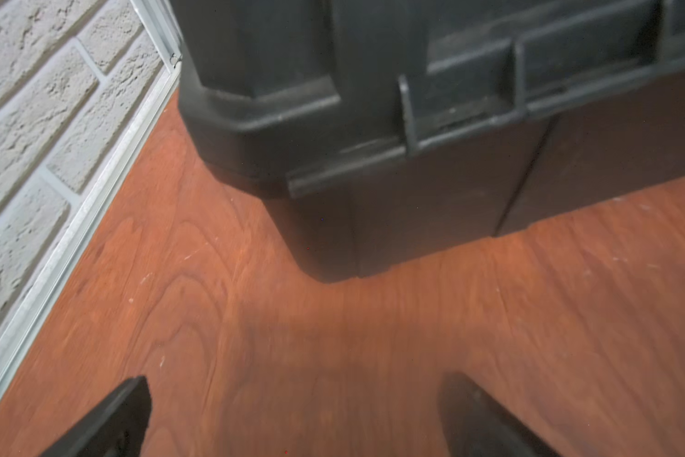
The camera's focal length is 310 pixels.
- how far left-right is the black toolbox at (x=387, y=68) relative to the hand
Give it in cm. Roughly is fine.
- The lateral move that lines the hand up with the black toolbox at (x=387, y=68) is 2 cm to the right.
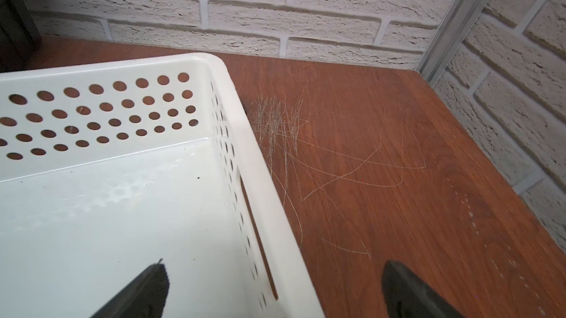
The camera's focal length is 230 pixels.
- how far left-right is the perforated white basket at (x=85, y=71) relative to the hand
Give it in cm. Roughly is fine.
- The lateral move that lines the hand up with the perforated white basket at (x=85, y=71) is 15 cm to the left.
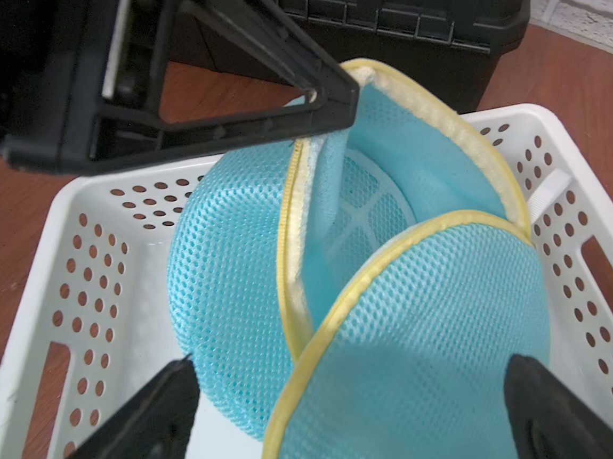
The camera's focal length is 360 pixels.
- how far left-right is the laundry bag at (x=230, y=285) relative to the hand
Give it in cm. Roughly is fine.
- The lateral move that lines the hand up with the laundry bag at (x=230, y=285) is 5 cm to the left.
